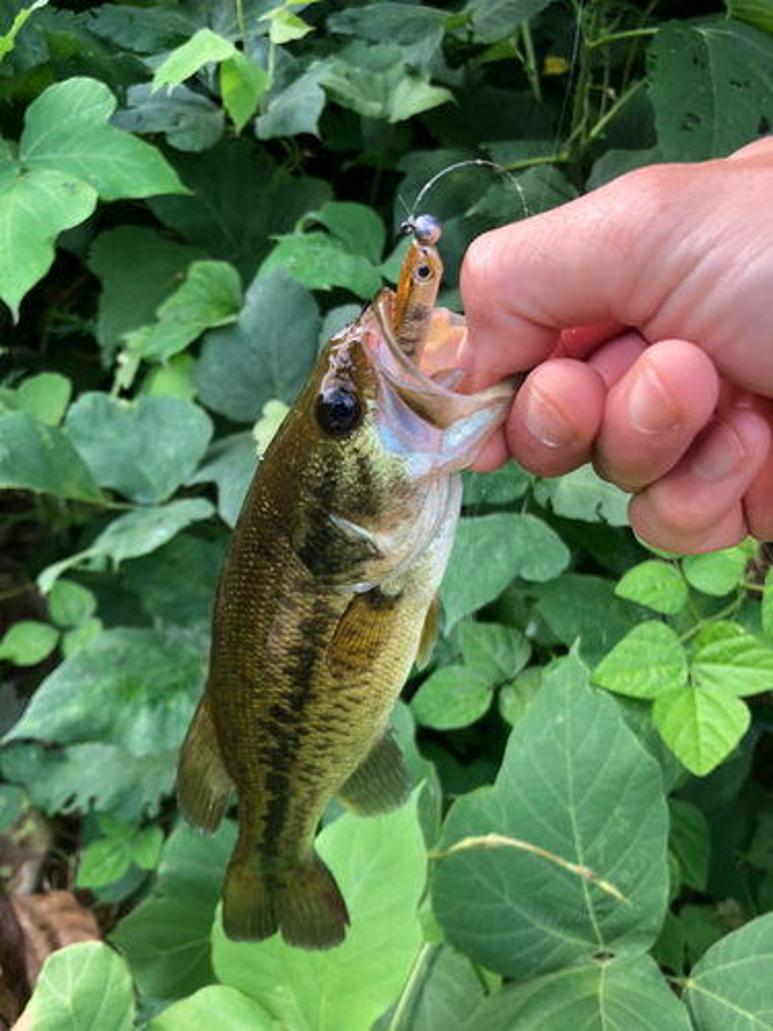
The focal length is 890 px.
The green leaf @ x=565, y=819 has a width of 65 mm.
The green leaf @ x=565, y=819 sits 261 mm from the camera.
